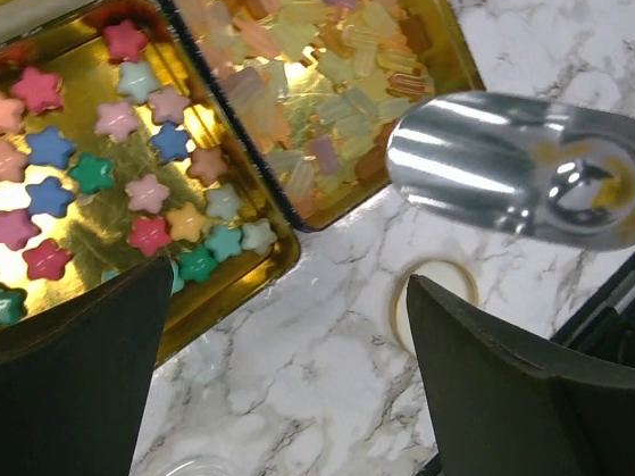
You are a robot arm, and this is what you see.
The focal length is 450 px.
1. I'm wondering how far the spot at column 270, row 447 is from the spot at column 245, row 297. In mm, please. Digits only.
130
2. What's the front-to-back distance from the spot at column 245, row 297 to the spot at column 328, row 443, relative to the camera in mm? Digits only.
79
3. Is the spot at column 428, row 228 set back farther from the camera than the spot at column 233, row 5? True or false?
True
4. For this image, determine the depth of the spot at column 262, row 387. In mm, please. Digits only.
315
